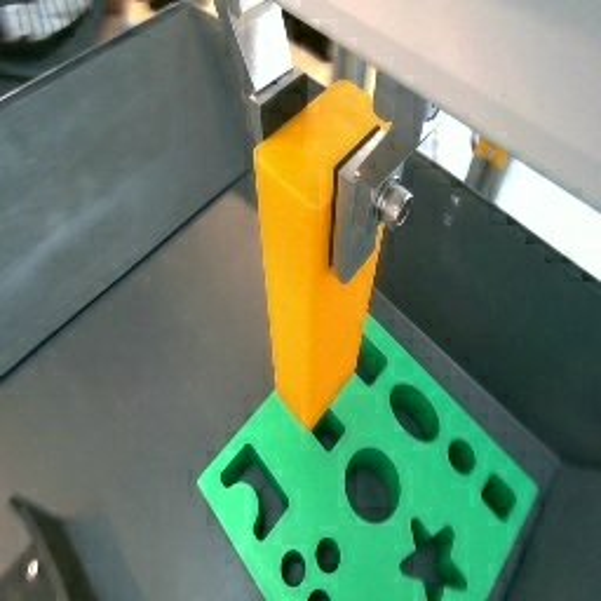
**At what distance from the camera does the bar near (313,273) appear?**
5.4 inches.

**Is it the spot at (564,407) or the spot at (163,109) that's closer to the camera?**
The spot at (564,407).

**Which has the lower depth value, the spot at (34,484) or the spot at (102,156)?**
The spot at (34,484).

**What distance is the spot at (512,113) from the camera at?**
2.7 inches.

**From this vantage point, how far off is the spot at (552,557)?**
13.4 inches.

